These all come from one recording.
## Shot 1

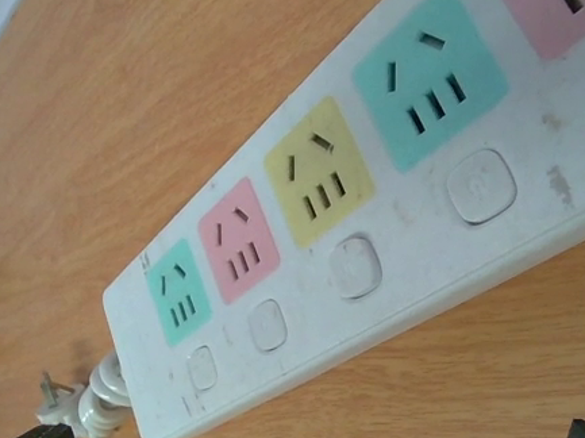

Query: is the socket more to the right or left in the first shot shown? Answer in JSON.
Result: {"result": "right"}
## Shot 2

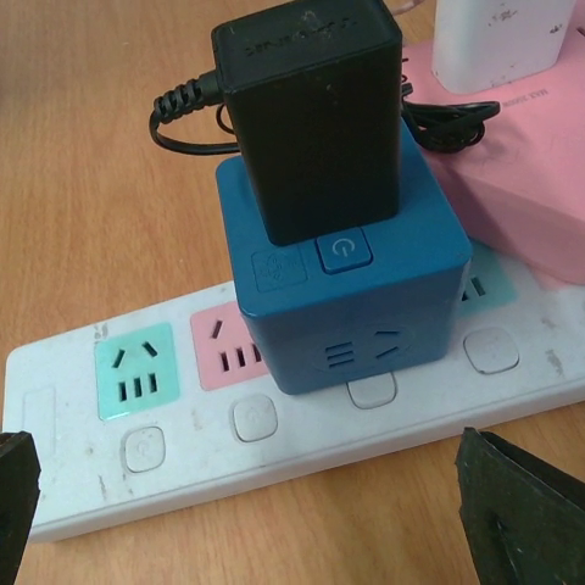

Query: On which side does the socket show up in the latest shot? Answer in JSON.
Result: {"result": "left"}
